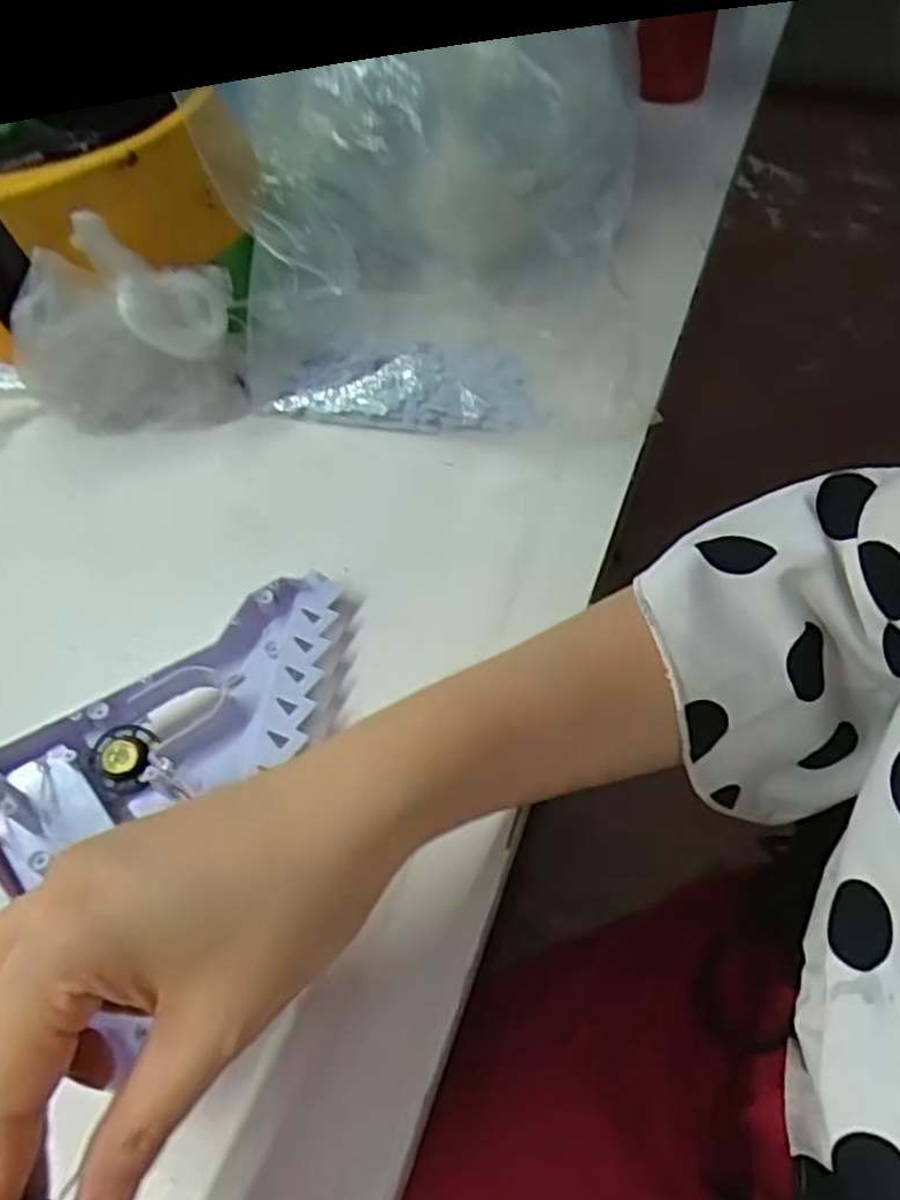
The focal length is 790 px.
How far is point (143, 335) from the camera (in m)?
0.37
